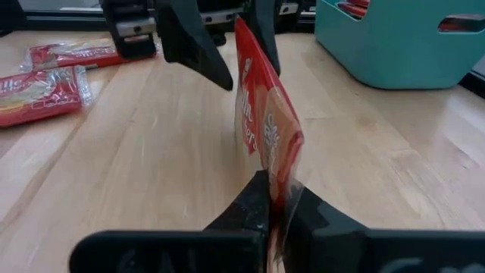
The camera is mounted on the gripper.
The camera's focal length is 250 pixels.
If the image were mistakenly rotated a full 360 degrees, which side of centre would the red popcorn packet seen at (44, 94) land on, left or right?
left

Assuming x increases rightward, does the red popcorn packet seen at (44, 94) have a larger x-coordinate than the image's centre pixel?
no

